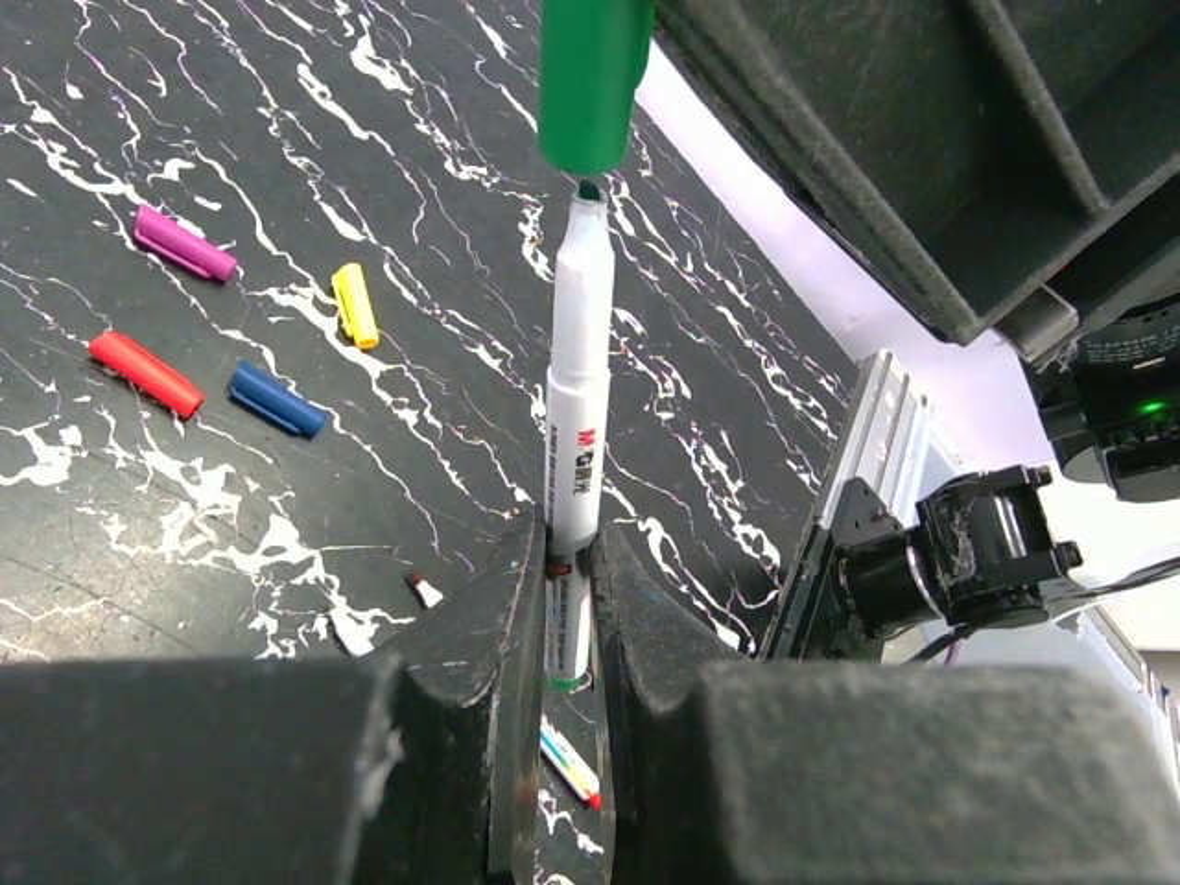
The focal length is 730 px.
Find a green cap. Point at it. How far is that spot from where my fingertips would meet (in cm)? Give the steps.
Where the fingertips would meet: at (568, 539), depth ≈ 14.9 cm
Green cap: at (596, 41), depth ≈ 7.3 cm
Ahead = object depth − fingertip depth = 7.3 − 14.9 = -7.6 cm
Right of the fingertips ≈ 0.4 cm
Down from the fingertips ≈ -6.0 cm
Straight-line distance = √(ahead² + right² + down²) = √((-7.6)² + 0.4² + (-6.0)²) = 9.7 cm
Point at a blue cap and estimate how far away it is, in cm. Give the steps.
Pixel: (260, 391)
Edge pixels: (233, 376), (319, 427)
Size in the image = √((319 − 233)² + (427 − 376)²) = 100 px
Physical size ≈ 3.9 cm
Distance = focal length × physical size ÷ size in the image = 730 × 3.9 ÷ 100 = 28.5 cm
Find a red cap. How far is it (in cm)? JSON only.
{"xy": [113, 349], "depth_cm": 26.9}
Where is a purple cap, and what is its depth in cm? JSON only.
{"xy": [157, 231], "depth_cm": 29.9}
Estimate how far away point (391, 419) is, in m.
0.343
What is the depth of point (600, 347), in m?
0.108
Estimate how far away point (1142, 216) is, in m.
0.110
